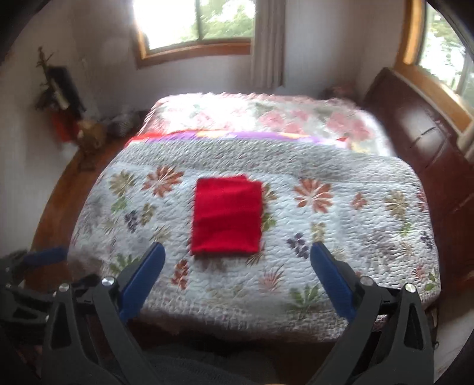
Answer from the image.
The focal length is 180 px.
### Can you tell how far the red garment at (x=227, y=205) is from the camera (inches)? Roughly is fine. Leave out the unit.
24

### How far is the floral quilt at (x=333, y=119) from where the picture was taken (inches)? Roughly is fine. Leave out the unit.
47

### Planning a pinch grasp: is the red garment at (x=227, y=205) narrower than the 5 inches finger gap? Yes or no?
No

